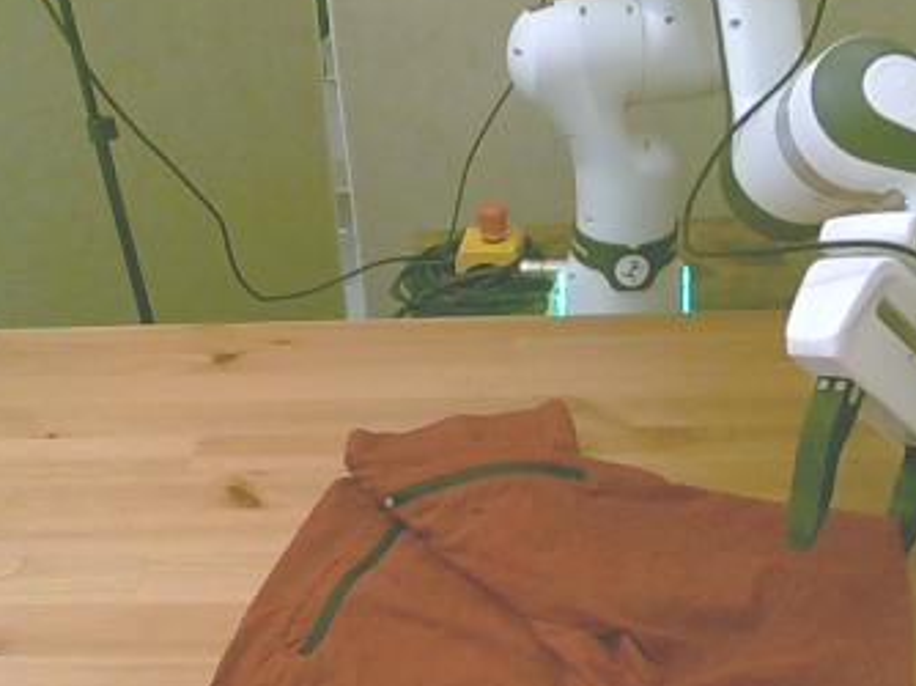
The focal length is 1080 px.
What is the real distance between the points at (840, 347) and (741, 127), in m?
0.229
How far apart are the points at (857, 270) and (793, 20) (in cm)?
26.2
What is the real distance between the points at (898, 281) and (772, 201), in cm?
13.6
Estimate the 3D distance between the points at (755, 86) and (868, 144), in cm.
15.1
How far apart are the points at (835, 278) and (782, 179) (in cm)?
12.0
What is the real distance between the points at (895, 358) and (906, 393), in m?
0.025
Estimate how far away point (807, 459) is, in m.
0.638
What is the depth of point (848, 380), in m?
0.631
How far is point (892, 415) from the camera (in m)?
0.695
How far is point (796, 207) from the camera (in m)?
0.735
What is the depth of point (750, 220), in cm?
78.0
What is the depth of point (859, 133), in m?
0.651
